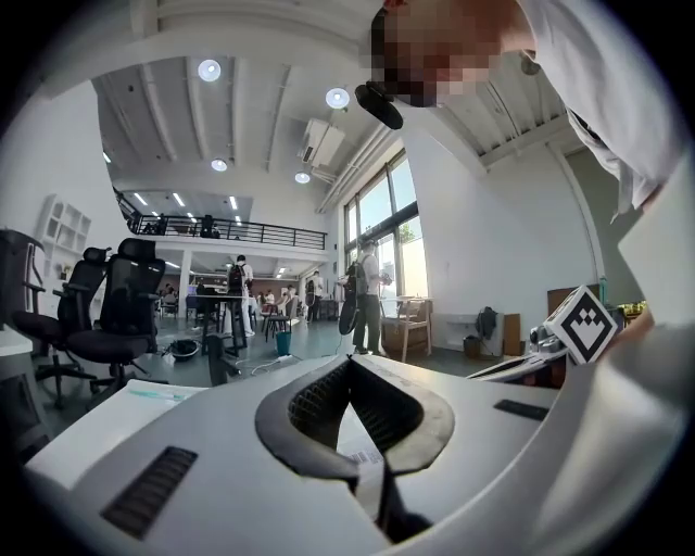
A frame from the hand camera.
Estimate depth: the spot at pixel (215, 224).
530 centimetres
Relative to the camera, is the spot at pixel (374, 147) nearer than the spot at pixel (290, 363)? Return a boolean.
False
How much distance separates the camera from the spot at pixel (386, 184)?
448 centimetres
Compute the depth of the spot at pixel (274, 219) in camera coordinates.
635 centimetres
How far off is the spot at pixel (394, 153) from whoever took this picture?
408 centimetres
